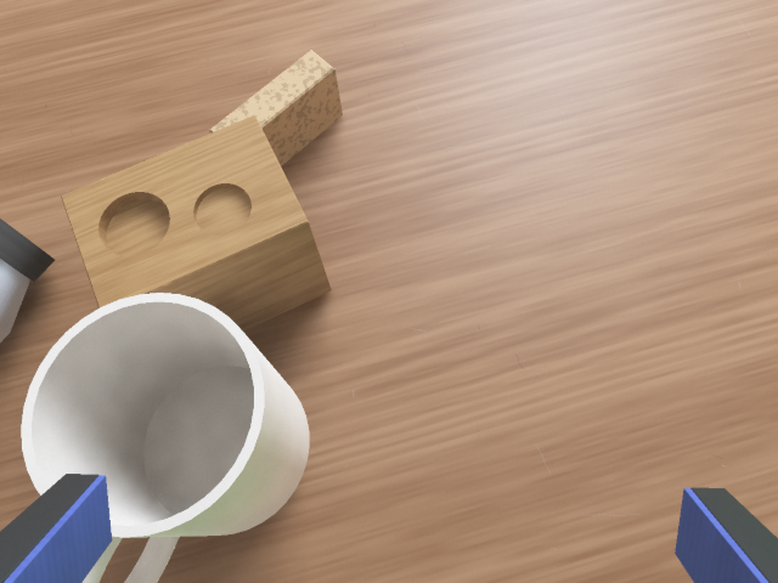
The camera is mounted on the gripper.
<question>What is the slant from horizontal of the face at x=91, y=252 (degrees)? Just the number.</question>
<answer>0</answer>
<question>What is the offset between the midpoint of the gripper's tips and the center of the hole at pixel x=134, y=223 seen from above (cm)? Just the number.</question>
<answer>14</answer>
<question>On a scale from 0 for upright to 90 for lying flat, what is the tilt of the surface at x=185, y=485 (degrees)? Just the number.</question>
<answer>90</answer>
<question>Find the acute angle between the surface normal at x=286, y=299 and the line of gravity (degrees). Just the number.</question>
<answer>90</answer>
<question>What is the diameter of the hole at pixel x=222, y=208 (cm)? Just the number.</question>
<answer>2</answer>
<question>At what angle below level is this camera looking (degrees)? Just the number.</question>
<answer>69</answer>
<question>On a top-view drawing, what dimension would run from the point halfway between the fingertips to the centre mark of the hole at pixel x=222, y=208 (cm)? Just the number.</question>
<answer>12</answer>
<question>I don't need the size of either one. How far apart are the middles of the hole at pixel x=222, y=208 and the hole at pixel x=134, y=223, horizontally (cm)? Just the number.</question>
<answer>3</answer>
